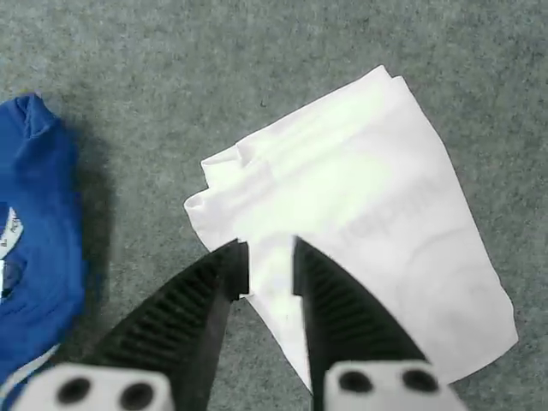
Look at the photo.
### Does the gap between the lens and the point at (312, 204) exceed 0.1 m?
Yep.

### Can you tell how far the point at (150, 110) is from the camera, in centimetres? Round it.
The point at (150, 110) sits about 23 cm away.

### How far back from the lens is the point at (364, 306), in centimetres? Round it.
Roughly 10 cm from the viewpoint.

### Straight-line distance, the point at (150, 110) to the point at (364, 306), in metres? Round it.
I'd say 0.18 m.

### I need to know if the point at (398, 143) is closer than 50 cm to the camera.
Yep.

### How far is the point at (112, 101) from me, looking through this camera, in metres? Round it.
The point at (112, 101) sits about 0.23 m away.

